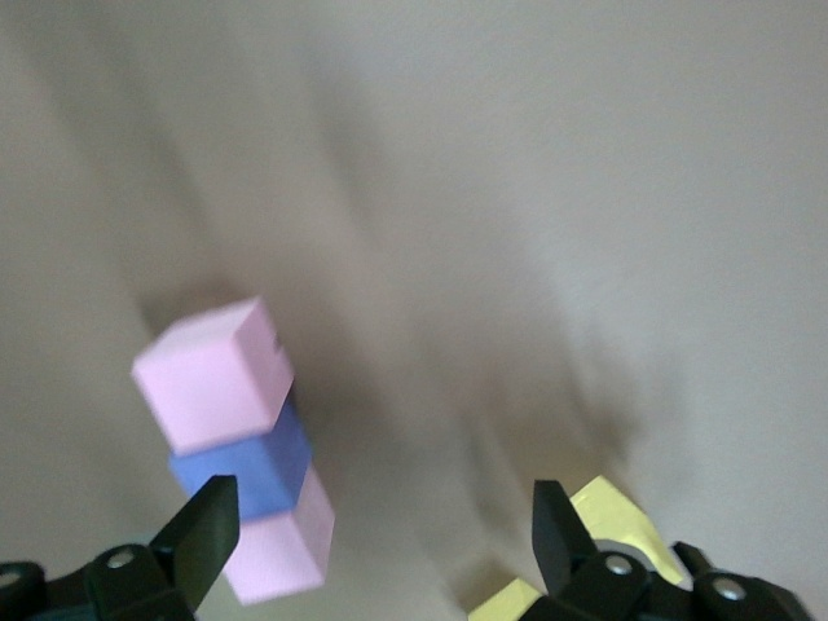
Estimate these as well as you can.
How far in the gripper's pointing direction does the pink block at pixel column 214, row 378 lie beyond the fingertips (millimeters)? Something like 110 millimeters.
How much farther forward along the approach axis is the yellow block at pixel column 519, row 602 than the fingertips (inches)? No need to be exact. 8 inches from the fingertips.
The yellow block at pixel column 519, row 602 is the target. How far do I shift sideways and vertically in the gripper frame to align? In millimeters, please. It's 90 millimeters to the right and 183 millimeters down.
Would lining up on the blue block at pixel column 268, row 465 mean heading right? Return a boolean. false
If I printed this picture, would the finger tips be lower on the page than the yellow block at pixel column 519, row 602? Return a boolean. False.
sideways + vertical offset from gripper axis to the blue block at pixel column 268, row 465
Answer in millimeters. The in-plane displacement from the gripper axis to the blue block at pixel column 268, row 465 amounts to 78 millimeters to the left and 37 millimeters down.
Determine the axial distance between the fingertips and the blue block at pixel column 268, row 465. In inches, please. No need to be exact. About 5 inches, forward only.
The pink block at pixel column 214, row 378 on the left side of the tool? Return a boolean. true
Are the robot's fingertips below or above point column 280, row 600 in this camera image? In the camera image, the robot's fingertips are above point column 280, row 600.
